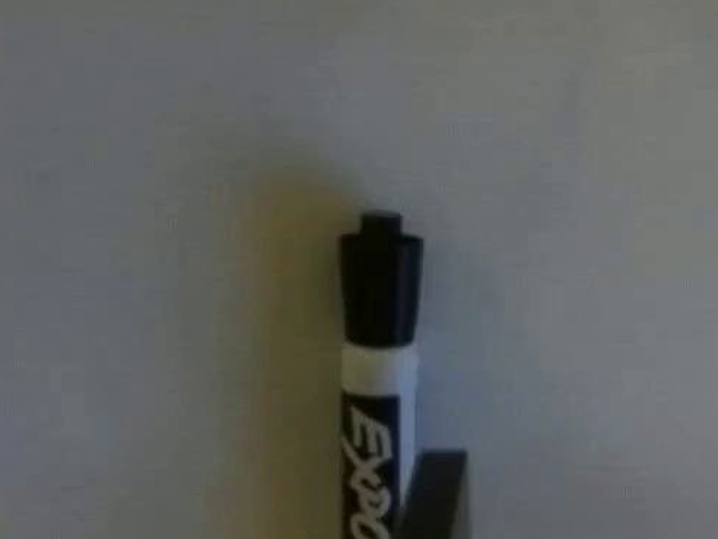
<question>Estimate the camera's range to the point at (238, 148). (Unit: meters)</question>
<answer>0.237 m.</answer>
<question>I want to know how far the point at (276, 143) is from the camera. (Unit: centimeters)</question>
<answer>23.8 cm.</answer>
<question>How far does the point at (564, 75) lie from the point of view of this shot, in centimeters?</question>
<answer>23.9 cm.</answer>
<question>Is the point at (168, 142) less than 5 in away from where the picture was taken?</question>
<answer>No.</answer>
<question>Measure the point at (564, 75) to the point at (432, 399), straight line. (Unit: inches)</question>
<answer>3.2 in.</answer>
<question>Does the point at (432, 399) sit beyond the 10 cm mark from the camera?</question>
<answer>Yes.</answer>
